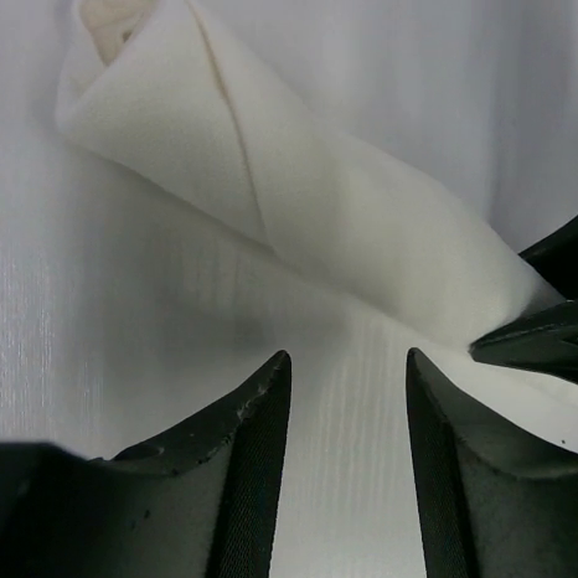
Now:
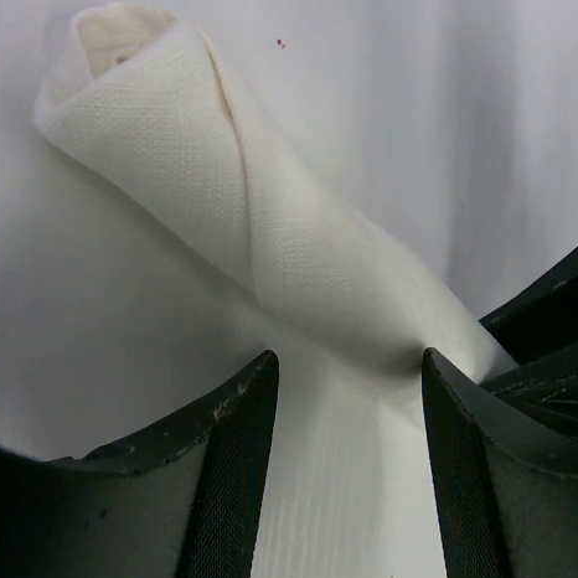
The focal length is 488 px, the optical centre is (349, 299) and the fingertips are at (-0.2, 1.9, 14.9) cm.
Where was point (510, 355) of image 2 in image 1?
[553, 287]
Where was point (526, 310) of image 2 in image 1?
[570, 243]
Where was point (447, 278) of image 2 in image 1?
[489, 205]
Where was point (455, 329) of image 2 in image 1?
[489, 268]
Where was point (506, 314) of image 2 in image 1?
[549, 247]
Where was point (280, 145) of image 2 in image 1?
[282, 109]
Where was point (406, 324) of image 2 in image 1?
[428, 276]
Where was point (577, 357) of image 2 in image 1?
out of view
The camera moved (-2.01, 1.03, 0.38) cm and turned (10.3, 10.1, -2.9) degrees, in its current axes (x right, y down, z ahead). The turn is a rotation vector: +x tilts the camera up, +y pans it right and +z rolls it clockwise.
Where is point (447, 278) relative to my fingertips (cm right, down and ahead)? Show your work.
In image 1: (489, 205)
Lens distortion: small
Without the rotation = (489, 205) rotated by (-10.3, -10.1, 2.9) degrees = (400, 300)
Shift in x = 400 - 447 = -47 px
Pixels from centre = 400 - 349 = 51 px
Depth = (focal length * move right - pixels from centre * move ahead) / shift = (488 * (-2.01) - 51 * 0.38) / (-47) = (-980.88 - 19.38) / (-47) = -1000.26 / (-47) = 21.3 cm
Right of the camera = (x - centre x) * depth / focal length = (447 - 349) * 21.3 / 488 = 4.3 cm
Down from the camera = (y - centre y) * depth / focal length = (278 - 299) * 21.3 / 488 = -0.9 cm
From the fingertips = (right, down, depth) - fingertips = (4.3, -0.9, 21.3) - (-0.2, 1.9, 14.9) = (4.5, -2.8, 6.4) cm
Between the fingers? no
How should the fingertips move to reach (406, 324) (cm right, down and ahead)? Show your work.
In image 1: (428, 276)
Lens distortion: small
Without the rotation = (428, 276) rotated by (-10.3, -10.1, 2.9) degrees = (340, 366)
Shift in x = 340 - 406 = -66 px
Pixels from centre = 340 - 349 = -9 px
Depth = (focal length * move right - pixels from centre * move ahead) / shift = (488 * (-2.01) - (-9) * 0.38) / (-66) = (-980.88 - (-3.42)) / (-66) = -977.46 / (-66) = 14.8 cm
Right of the camera = (x - centre x) * depth / focal length = (406 - 349) * 14.8 / 488 = 1.7 cm
Down from the camera = (y - centre y) * depth / focal length = (324 - 299) * 14.8 / 488 = 0.8 cm
From the fingertips = (right, down, depth) - fingertips = (1.7, 0.8, 14.8) - (-0.2, 1.9, 14.9) = (1.9, -1.1, -0.1) cm
Between the fingers? maybe
